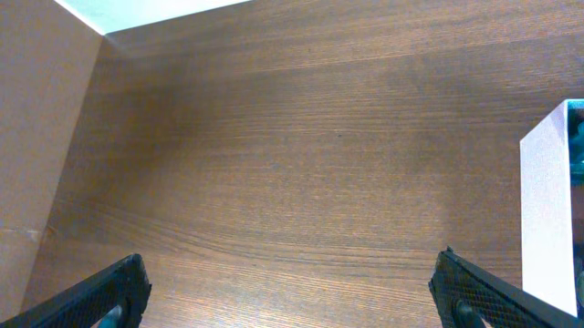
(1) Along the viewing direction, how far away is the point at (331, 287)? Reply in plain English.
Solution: Close to 33.3cm.
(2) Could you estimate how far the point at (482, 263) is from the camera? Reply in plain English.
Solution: Somewhere near 29.1cm.
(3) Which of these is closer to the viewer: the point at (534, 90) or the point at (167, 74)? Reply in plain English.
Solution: The point at (534, 90), by the look of it.
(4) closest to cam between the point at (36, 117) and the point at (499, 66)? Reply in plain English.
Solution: That would be the point at (499, 66).
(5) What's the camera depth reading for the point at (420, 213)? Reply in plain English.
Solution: I'd say 32.3cm.
